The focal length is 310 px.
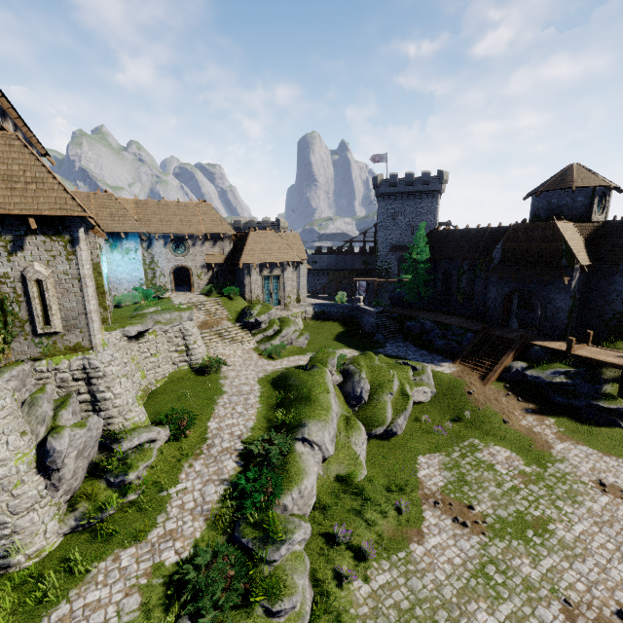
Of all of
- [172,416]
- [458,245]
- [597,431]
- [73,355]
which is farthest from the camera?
[458,245]

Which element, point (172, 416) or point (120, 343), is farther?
point (120, 343)

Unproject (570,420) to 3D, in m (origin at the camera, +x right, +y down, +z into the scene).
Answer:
(16.67, 6.97, 20.02)

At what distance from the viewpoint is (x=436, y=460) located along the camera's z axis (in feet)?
55.8

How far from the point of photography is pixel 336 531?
39.5ft

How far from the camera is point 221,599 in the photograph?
8680 millimetres

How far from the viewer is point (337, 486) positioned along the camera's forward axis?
14.7 metres

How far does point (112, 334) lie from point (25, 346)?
4.54 metres

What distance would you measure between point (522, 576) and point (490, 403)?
1147 centimetres

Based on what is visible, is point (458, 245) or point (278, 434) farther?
point (458, 245)

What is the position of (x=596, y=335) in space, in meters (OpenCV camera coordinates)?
(22.69, 1.90, 24.83)

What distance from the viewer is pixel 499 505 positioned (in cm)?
1409

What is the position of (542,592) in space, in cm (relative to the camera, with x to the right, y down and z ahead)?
(787, 956, 1060)

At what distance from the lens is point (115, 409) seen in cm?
1336

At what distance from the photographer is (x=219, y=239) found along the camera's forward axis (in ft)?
108

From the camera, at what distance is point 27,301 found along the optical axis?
12117mm

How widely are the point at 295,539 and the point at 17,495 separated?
28.4ft

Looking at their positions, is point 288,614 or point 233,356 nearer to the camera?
point 288,614

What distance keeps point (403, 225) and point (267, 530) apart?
167 feet

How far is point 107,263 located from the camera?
25.7 m

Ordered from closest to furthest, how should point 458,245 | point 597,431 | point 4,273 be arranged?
point 4,273, point 597,431, point 458,245

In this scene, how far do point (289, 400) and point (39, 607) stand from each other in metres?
11.3

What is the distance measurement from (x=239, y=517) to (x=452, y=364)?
19.9m
